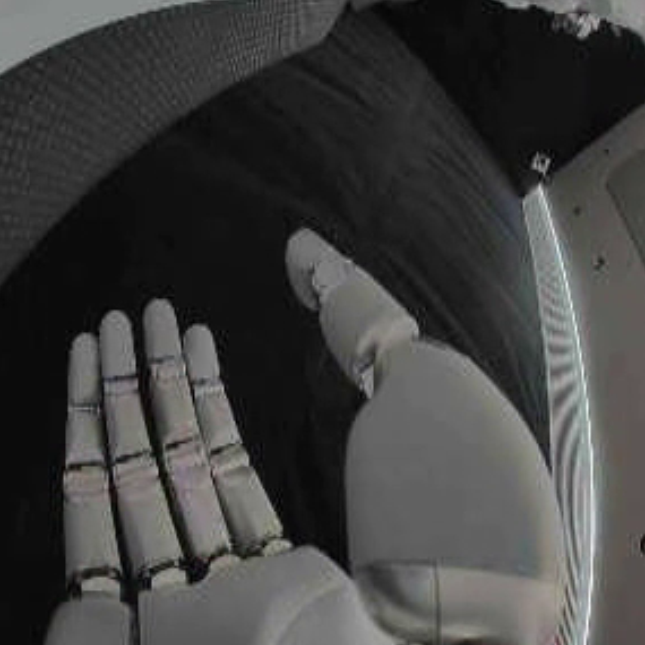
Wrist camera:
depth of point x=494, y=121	219.7 cm
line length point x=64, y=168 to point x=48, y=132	4.0 cm
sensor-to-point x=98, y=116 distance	18.8 cm
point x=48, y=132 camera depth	14.5 cm
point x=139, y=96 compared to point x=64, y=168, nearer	point x=64, y=168
